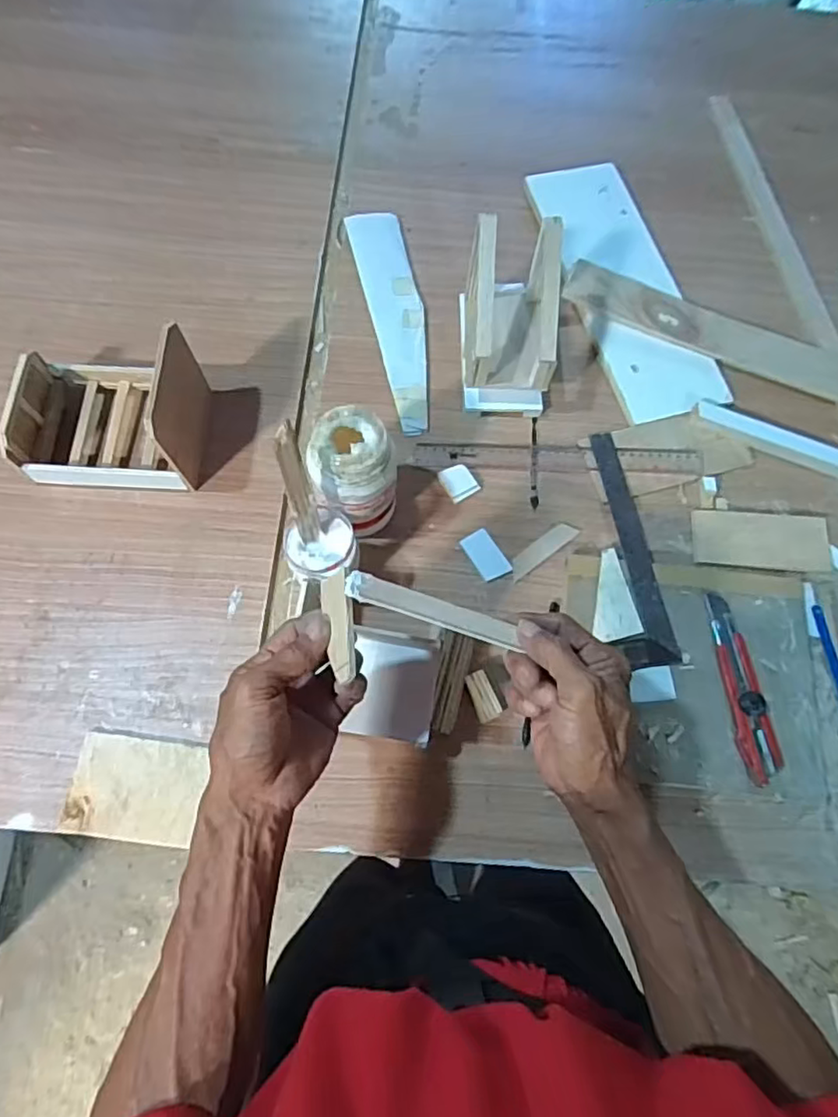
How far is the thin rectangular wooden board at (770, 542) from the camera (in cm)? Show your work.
Endpoints: (691, 535), (831, 548)
Actual size ≈ 14.4 cm
Apparent size = √((831 - 691)² + (548 - 535)²) = 141 px
Focal length ≈ 620 px
Distance = focal length · actual size / apparent size = 620 · 14.4 / 141 = 63.3 cm
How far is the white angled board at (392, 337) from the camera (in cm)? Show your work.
Endpoints: (366, 213), (428, 430)
Actual size ≈ 26.0 cm
Apparent size = √((428 - 366)² + (430 - 213)²) = 226 px
Distance = focal length · actual size / apparent size = 620 · 26.0 / 226 = 71.3 cm
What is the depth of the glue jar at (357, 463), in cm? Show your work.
Endpoints: (358, 406), (358, 538)
Actual size ≈ 12.3 cm
Apparent size = 538 - 406 = 132 px
Distance = focal length · actual size / apparent size = 620 · 12.3 / 132 = 57.8 cm
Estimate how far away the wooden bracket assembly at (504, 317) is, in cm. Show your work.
Endpoints: (495, 214), (483, 414)
Actual size ≈ 20.5 cm
Apparent size = √((495 - 483)² + (414 - 214)²) = 200 px
Distance = focal length · actual size / apparent size = 620 · 20.5 / 200 = 63.5 cm
